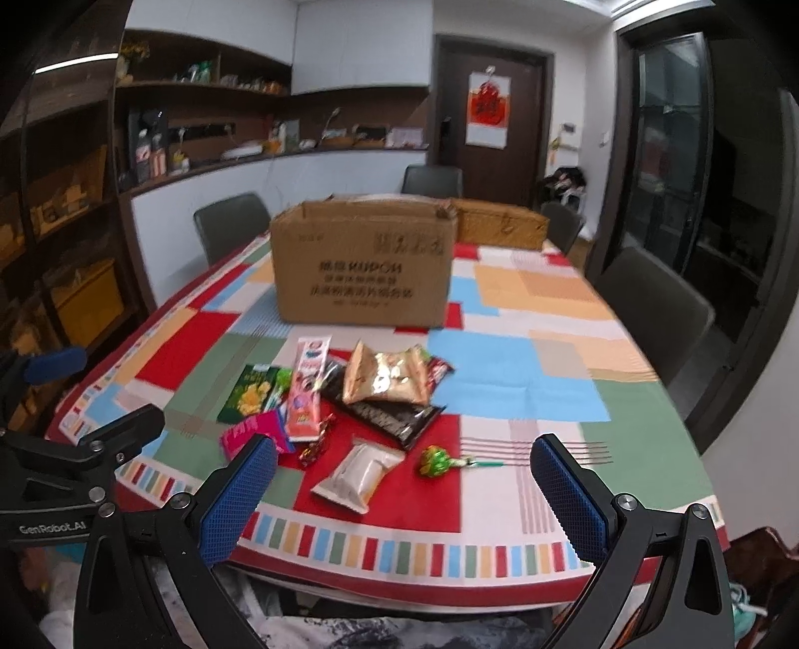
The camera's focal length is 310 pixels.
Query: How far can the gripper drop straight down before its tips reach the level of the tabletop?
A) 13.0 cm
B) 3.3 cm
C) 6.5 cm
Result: A
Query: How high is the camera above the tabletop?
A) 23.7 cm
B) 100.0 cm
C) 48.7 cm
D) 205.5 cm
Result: A
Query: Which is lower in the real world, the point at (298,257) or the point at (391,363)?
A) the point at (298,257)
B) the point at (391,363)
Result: B
